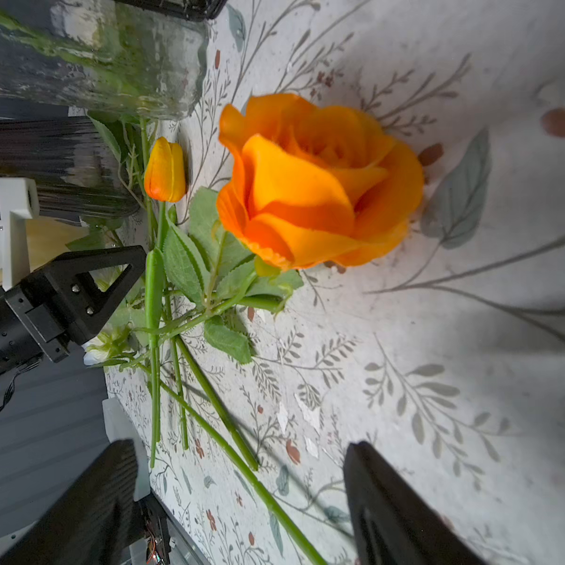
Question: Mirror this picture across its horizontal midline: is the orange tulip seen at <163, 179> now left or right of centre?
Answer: left

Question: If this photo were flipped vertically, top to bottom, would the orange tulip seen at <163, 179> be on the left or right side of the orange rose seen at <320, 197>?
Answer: left

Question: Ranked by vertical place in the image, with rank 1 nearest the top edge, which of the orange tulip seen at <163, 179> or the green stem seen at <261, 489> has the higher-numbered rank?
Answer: the green stem

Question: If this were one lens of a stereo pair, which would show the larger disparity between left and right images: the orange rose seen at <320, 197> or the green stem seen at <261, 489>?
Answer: the orange rose

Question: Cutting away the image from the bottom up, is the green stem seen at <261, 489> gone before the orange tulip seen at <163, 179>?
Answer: yes

